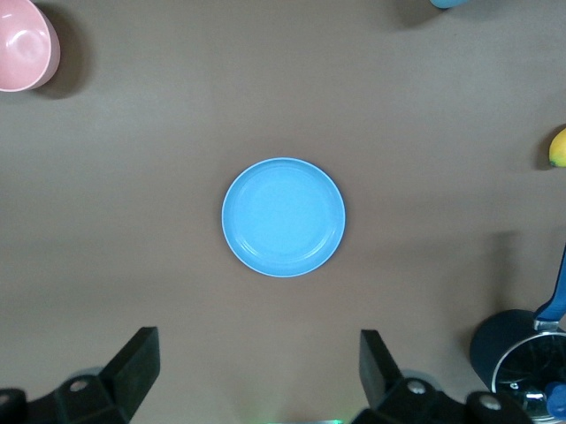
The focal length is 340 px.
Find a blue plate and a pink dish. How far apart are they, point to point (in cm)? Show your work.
Blue plate: at (284, 212), depth ≈ 56.8 cm
Pink dish: at (30, 50), depth ≈ 52.3 cm
Difference in the image plane ≈ 46.4 cm
Depth difference = 56.8 − 52.3 = 4.5 cm
Total distance = √(difference in the image plane² + depth difference²) = √(46.4² + 4.5²) = 46.6 cm
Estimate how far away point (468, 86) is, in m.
0.53
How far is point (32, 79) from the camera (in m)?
0.53
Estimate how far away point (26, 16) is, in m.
0.51
